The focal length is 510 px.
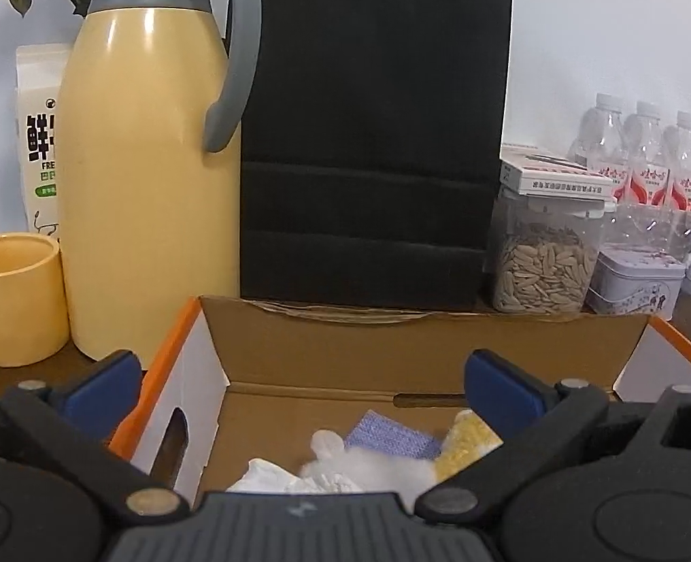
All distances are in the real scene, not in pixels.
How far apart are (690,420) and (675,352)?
266 millimetres

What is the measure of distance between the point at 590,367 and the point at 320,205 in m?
0.27

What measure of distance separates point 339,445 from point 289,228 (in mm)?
268

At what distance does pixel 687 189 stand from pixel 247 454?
560 millimetres

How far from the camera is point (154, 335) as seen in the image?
0.33 m

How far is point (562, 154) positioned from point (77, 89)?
511 millimetres

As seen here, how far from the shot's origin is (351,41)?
0.40 m

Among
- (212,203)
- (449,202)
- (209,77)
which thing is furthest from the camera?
(449,202)

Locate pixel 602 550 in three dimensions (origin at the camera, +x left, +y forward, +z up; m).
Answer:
(-0.032, 0.050, -0.033)

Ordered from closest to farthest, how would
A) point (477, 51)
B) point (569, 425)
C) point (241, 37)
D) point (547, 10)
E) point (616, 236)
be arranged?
point (569, 425), point (241, 37), point (477, 51), point (547, 10), point (616, 236)

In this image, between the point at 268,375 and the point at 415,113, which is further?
the point at 415,113

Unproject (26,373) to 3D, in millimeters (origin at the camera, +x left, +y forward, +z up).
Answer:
(228, 313, -73)

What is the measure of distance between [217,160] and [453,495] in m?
0.29

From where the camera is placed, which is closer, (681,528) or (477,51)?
(681,528)

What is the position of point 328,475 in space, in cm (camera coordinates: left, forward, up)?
(0.6, 21.0, -8.5)

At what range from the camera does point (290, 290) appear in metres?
0.48

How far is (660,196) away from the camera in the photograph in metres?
0.51

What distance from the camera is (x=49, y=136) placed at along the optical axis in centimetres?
35.9

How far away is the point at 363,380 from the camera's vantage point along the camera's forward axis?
0.34m

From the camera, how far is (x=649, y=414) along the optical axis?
84mm

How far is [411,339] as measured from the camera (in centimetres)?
32.3

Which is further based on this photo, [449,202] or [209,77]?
[449,202]

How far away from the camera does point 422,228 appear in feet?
1.51
